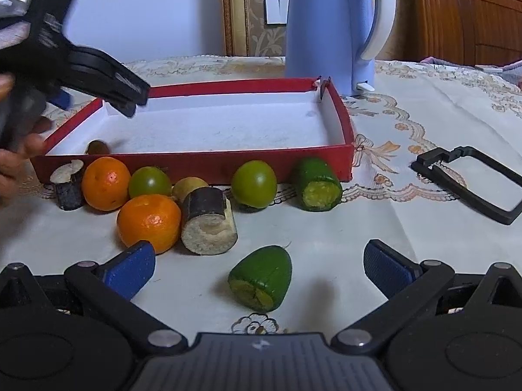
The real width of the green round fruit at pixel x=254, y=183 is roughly 3.4 cm.
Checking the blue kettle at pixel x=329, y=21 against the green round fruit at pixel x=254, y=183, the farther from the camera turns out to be the blue kettle.
